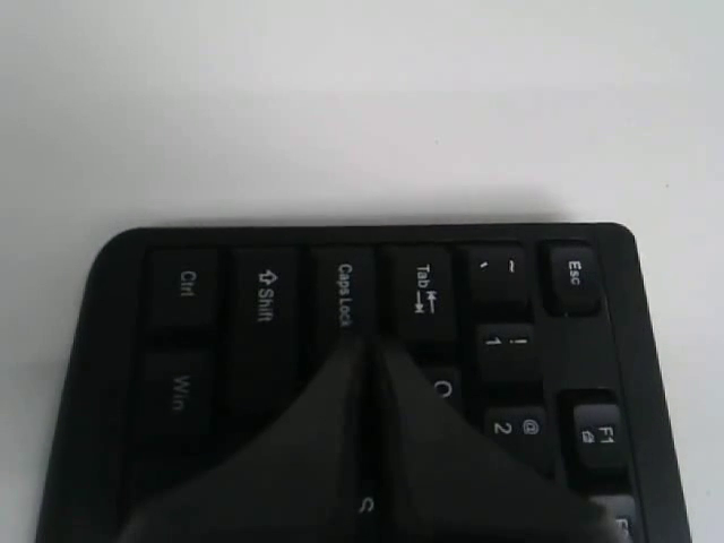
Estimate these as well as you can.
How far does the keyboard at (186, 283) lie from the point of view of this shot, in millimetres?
Roughly 133 millimetres.
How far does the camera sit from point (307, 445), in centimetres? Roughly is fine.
Estimated at 7 centimetres.
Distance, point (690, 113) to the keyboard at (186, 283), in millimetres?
About 168 millimetres.
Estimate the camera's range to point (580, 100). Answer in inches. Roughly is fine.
It's about 7 inches away.
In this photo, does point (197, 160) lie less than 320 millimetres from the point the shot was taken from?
Yes
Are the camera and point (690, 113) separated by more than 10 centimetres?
Yes
